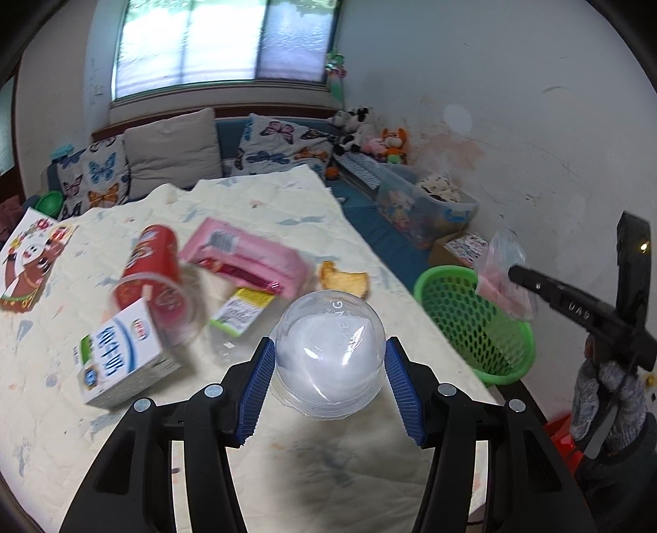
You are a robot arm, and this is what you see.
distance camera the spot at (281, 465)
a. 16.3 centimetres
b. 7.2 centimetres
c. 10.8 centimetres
a
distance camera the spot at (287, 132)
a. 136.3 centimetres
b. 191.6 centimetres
a
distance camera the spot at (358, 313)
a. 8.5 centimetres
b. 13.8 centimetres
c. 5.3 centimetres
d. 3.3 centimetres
b
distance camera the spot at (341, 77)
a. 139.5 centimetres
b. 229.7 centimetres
a
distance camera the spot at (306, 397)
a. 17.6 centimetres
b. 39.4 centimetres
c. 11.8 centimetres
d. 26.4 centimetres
c
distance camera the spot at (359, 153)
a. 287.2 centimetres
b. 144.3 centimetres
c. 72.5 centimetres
b
